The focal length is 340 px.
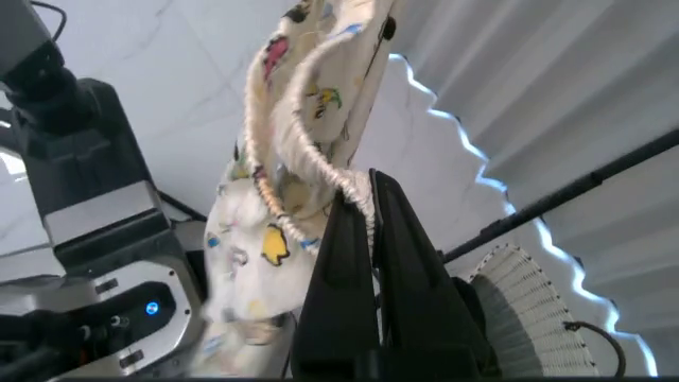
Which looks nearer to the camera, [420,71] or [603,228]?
[603,228]

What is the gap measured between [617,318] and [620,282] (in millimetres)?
191

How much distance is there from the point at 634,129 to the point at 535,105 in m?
0.359

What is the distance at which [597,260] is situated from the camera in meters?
1.420

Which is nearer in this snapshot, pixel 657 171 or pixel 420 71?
pixel 657 171

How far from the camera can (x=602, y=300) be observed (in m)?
1.453

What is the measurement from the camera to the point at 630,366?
135.6 centimetres

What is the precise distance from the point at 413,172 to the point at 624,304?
1045mm

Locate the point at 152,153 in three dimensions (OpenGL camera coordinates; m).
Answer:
(-0.610, 0.131, -1.125)

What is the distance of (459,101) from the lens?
1.642 m

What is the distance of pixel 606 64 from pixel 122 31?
177.9cm

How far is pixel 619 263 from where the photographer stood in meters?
1.340

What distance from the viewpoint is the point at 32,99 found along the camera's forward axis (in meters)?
0.445

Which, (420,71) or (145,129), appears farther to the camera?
(420,71)

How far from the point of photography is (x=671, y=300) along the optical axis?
1.260m

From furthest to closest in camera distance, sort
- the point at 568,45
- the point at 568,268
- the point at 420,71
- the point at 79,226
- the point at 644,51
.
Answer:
the point at 420,71 → the point at 568,268 → the point at 568,45 → the point at 644,51 → the point at 79,226

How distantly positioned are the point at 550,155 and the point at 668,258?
528 mm

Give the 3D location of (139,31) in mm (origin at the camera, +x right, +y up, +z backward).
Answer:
(-793, 652, -1358)

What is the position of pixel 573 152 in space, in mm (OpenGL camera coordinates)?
(917, 157, -1303)

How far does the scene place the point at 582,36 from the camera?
3.774ft

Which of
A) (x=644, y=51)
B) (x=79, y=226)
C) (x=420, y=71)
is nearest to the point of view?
(x=79, y=226)

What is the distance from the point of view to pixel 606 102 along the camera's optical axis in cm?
116.7

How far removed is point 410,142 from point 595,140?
27.15 inches
